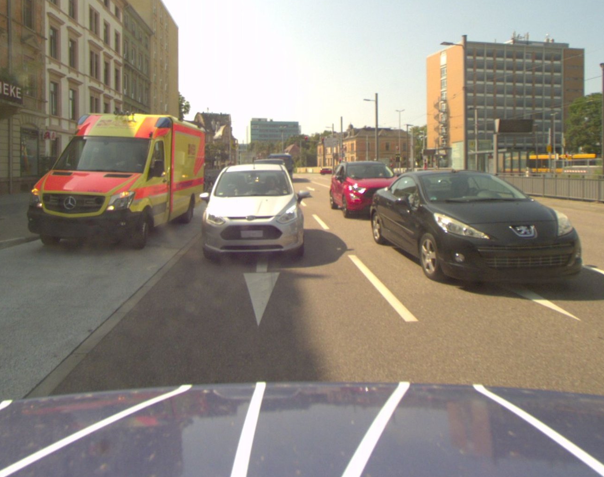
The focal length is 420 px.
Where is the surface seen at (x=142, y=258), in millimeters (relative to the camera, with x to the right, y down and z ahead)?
(-2991, 342, 7734)

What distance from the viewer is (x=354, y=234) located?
33.3 ft

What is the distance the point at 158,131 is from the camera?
8.61m

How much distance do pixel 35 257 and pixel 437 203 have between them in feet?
23.5

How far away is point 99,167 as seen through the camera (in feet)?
28.6

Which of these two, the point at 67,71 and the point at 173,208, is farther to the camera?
the point at 67,71

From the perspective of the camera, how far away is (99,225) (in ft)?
22.4

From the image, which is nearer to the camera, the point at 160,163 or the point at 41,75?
the point at 160,163

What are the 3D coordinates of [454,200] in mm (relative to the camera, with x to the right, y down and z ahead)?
(2378, -644, 6992)

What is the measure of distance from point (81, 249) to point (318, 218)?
6921mm

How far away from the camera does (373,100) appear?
4315 centimetres

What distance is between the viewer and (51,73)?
2327 centimetres

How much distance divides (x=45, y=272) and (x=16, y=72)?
58.8ft

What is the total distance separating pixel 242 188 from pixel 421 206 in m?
3.54

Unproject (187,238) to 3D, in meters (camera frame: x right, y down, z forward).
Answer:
(-2.76, -0.03, 9.86)

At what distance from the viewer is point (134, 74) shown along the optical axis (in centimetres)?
3894

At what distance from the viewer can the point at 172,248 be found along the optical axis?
8.72 metres

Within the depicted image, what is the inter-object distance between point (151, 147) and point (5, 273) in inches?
133

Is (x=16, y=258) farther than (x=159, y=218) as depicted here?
No

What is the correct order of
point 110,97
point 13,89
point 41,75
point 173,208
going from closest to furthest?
1. point 173,208
2. point 13,89
3. point 41,75
4. point 110,97

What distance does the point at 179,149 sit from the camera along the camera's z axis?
31.4 ft

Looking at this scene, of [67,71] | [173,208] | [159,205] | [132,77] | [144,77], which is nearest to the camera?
[159,205]

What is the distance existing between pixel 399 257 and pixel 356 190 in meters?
4.10
